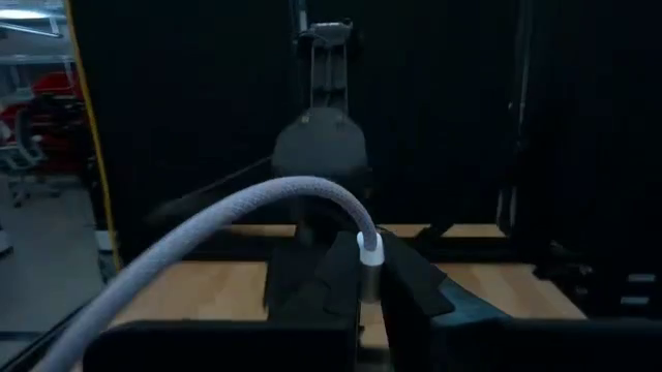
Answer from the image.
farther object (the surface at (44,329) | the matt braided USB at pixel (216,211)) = the surface at (44,329)
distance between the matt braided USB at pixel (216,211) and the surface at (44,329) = 93 in
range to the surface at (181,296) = 22 in
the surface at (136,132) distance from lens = 49 in
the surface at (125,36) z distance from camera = 46 in
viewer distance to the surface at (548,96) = 21 in
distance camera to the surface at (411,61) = 45 in
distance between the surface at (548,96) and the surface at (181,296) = 27 in
